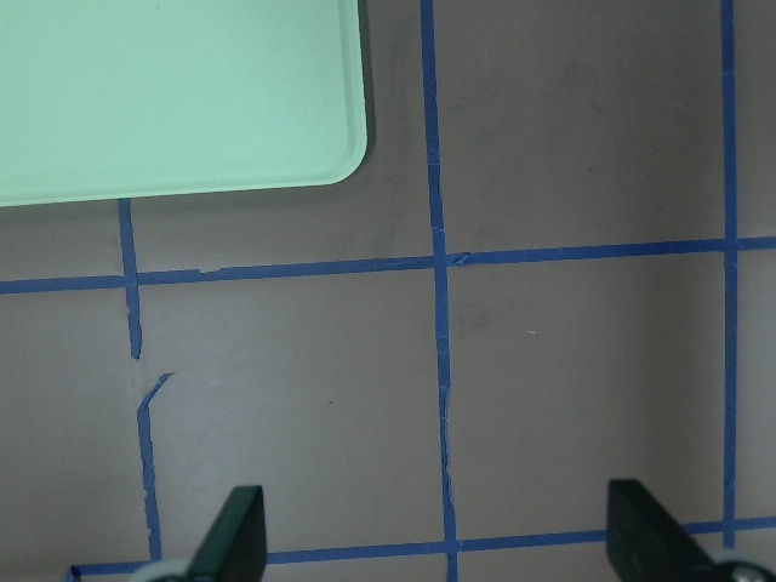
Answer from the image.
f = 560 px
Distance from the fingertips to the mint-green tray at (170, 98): 38.2cm.
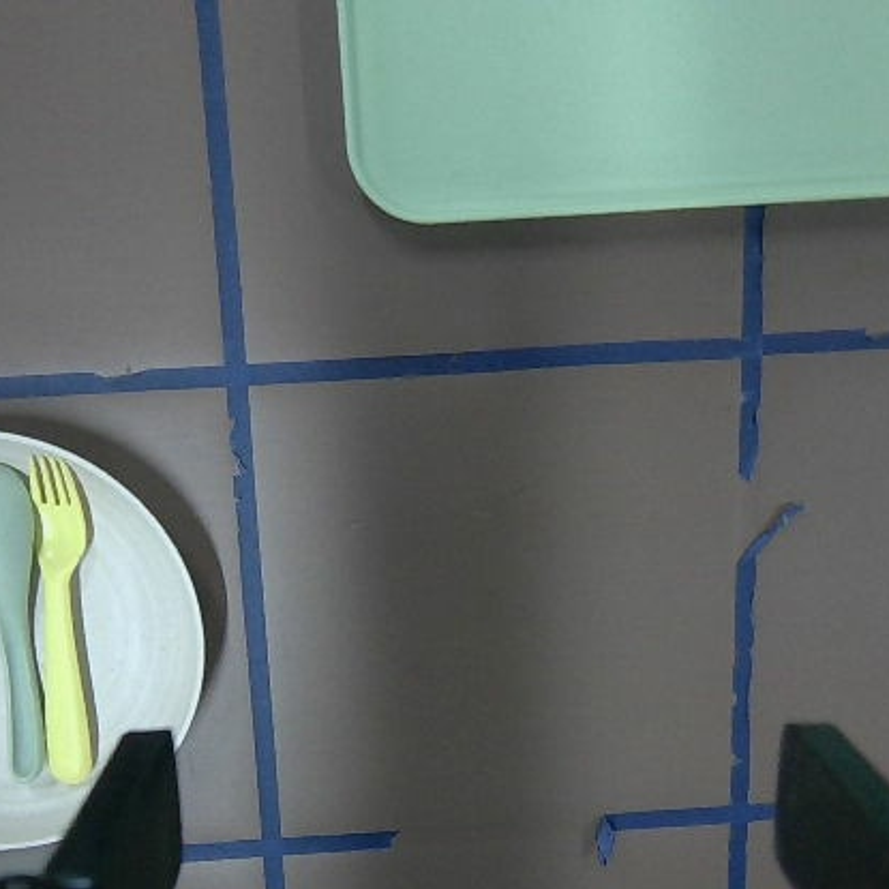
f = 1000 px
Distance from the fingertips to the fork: 35.6cm.
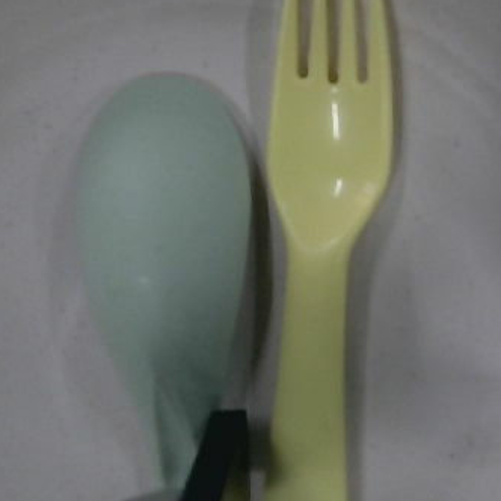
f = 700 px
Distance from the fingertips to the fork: 5.6cm.
